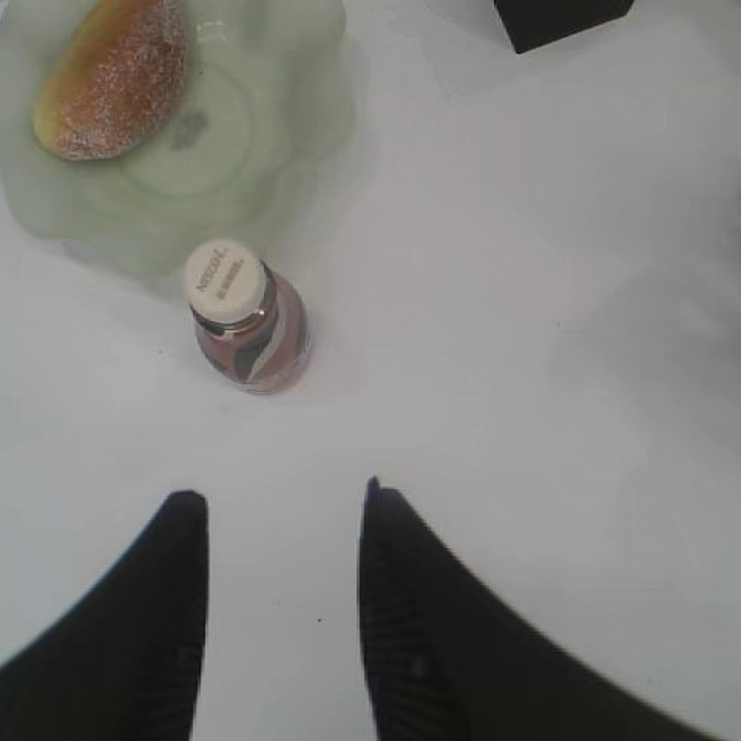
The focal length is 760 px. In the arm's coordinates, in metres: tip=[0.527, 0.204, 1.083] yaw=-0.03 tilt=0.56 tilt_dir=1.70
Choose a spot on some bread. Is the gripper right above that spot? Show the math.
Bread: at (111, 88)
Where the gripper would land: (328, 502)
Offset right in the picture ≈ -0.119 m
Offset up in the picture ≈ 0.228 m
Picture right, in the arm's axes = (cos(yaw), sin(yaw)) = (cos(-0.03), sin(-0.03)) = (1.000, -0.030)
Picture up, in the arm's axes = (-sin(yaw), cos(yaw)) = (0.030, 1.000)
Move = offset right * picture right + offset up * picture up = -0.119 * (1.000, -0.030) + 0.228 * (0.030, 1.000) = (-0.112, 0.232) m
New position = tip + move = (0.527, 0.204) + (-0.112, 0.232) = (0.415, 0.436) m
Distance to move = sqrt((-0.112)^2 + 0.232^2) = 0.258 m
Lined up (within 0.02 m)? 0.258 >= 0.02, so no
